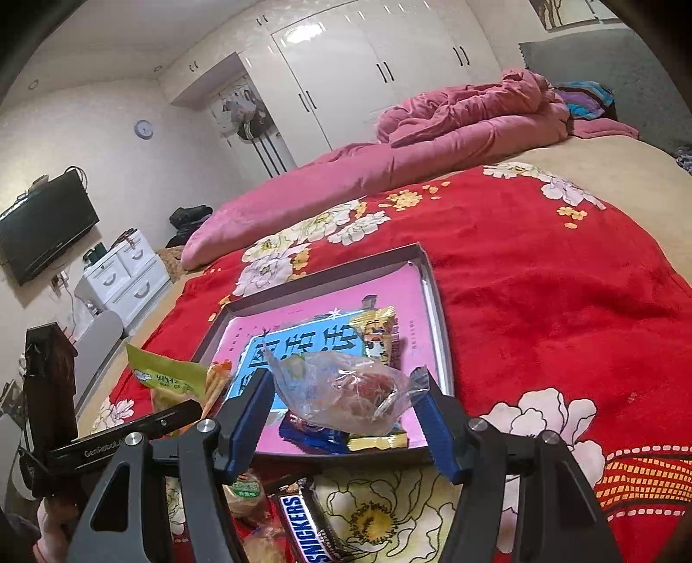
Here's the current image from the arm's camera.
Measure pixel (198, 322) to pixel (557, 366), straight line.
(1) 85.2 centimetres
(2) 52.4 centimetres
2
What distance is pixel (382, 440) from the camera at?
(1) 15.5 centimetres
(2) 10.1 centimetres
1
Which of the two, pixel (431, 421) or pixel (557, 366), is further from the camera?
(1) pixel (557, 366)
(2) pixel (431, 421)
1
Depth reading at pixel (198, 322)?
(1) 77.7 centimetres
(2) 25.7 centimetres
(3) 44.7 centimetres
3
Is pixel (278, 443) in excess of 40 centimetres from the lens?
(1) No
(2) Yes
1
